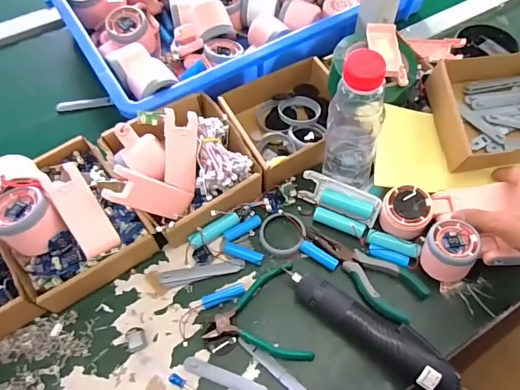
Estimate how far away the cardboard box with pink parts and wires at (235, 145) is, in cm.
52.0
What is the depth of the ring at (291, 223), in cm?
52.5
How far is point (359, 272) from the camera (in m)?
0.484
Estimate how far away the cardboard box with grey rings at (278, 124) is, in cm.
58.2
